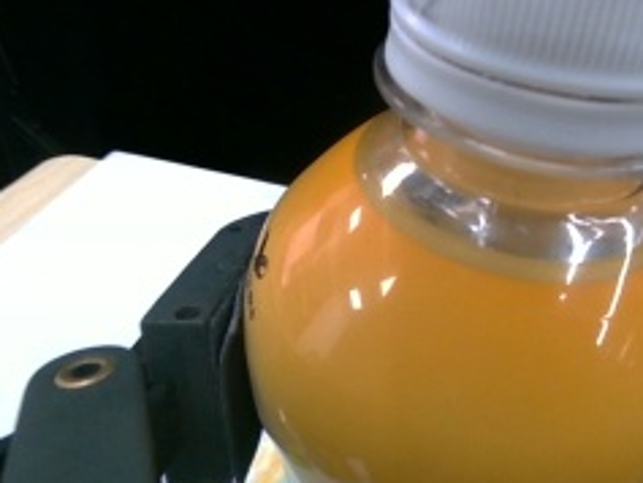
**Judging from the image, how far is the spot at (128, 237) from the spot at (449, 297) in cm? Format: JSON**
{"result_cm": 47.1}

**What depth does the camera see the spot at (449, 297) at in cm? Format: JSON**
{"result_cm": 5.9}

**what is distance between the spot at (370, 348) and the spot at (77, 305)
(Unit: cm) Format: JSON**
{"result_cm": 41.7}

**Estimate the true distance between the spot at (348, 42) and the spot at (28, 223). (Unit: cm) Format: JSON**
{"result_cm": 82.9}

**For this image, is the camera closer to the spot at (128, 237) or not, when compared with the spot at (370, 348)? Format: JSON**
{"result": false}

**between the spot at (348, 42) and the spot at (28, 223) which is further from camera
Format: JSON**
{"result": "spot at (348, 42)"}

